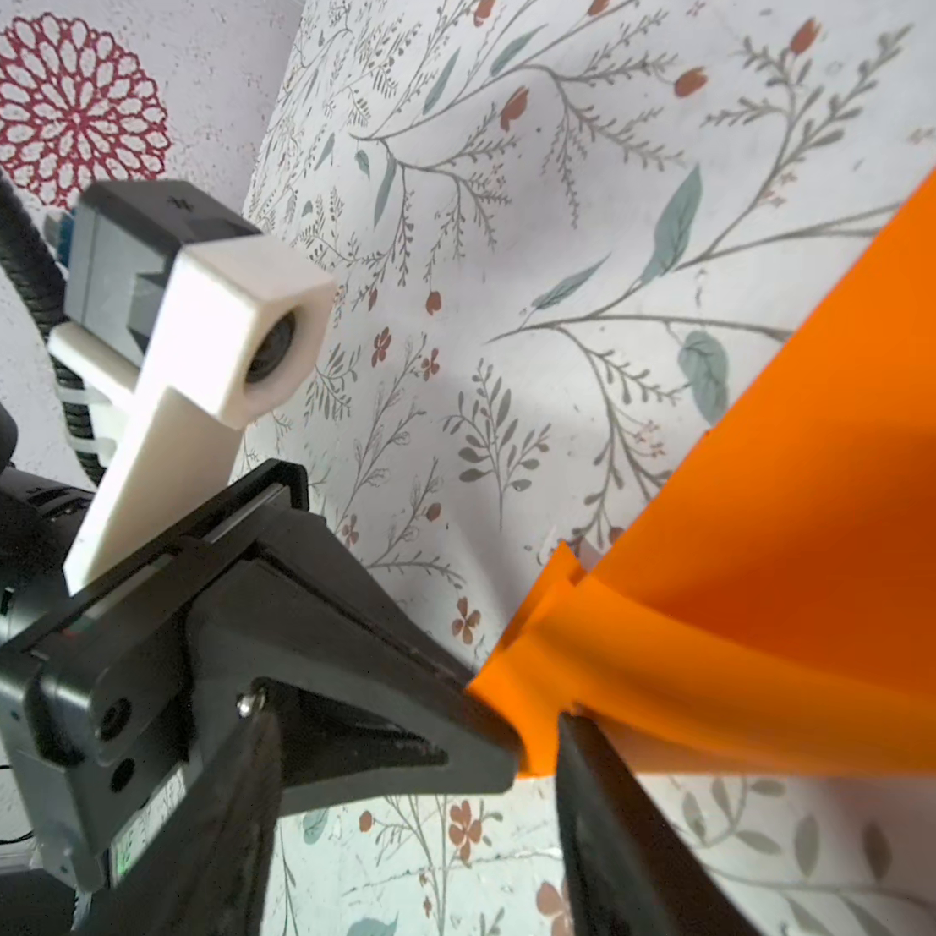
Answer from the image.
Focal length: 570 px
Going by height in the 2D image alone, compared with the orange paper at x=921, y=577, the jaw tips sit lower.
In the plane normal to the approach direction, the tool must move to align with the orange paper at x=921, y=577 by 7.4cm to the right and 3.2cm up.
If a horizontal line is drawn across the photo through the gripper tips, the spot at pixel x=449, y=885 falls below it.
